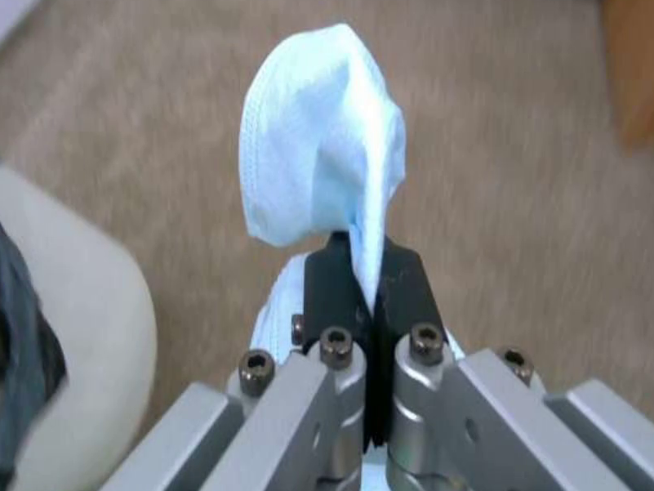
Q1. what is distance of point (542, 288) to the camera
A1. roughly 52.5 centimeters

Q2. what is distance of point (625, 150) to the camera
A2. roughly 61.7 centimeters

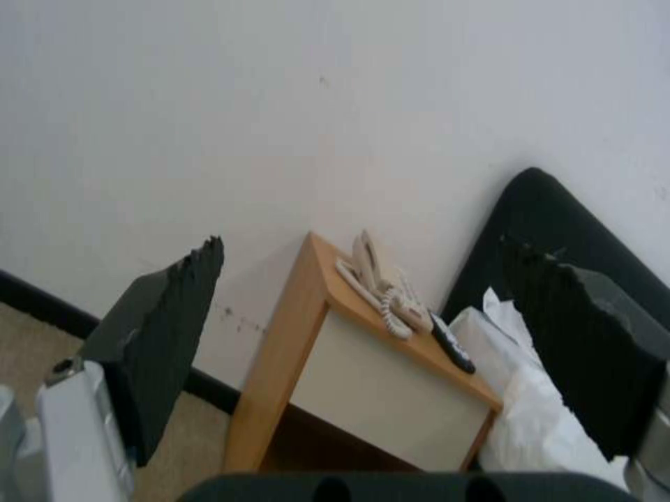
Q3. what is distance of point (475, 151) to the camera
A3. roughly 87.3 centimeters

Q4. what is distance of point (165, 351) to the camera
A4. roughly 8.5 centimeters

